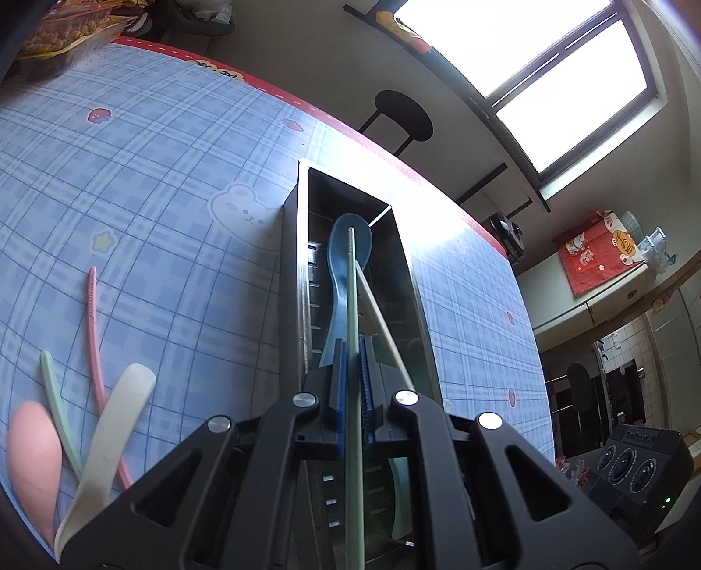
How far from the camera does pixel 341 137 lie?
0.335m

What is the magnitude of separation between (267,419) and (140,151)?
20.8 cm

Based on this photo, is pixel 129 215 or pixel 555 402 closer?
pixel 129 215

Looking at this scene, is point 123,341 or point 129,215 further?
point 129,215

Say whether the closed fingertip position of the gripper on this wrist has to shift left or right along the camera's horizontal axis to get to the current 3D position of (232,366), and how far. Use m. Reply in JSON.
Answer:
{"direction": "left", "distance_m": 0.062}

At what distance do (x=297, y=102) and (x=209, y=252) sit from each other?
0.965ft

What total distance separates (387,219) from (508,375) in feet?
0.904

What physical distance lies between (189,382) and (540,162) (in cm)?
183.9

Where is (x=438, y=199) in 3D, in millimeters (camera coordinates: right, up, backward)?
(156, 145, -444)

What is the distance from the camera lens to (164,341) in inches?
4.34

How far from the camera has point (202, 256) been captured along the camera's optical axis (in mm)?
145

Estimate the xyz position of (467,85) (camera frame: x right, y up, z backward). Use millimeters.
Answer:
(530, 889, -901)

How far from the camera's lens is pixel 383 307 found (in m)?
0.205

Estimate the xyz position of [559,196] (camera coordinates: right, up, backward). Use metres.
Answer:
(1.291, 0.522, -1.234)

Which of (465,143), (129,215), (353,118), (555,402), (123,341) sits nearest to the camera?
(123,341)

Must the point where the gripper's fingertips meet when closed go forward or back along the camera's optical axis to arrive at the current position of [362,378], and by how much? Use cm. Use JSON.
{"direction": "back", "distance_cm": 3.7}

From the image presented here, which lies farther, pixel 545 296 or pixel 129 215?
pixel 545 296

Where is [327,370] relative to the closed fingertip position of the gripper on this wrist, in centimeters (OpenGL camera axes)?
(-0.8, 0.2, 3.4)

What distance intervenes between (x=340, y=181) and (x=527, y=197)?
5.112 ft

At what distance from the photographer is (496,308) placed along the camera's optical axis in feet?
1.249

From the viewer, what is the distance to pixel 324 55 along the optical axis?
0.741 meters

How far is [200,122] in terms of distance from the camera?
192 mm

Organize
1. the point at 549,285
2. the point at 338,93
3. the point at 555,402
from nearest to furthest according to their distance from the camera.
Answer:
1. the point at 338,93
2. the point at 549,285
3. the point at 555,402

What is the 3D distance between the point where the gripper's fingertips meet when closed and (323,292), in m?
0.066

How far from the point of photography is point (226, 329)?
0.446 feet

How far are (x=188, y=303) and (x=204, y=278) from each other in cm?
1.9

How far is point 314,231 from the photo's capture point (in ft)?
0.689
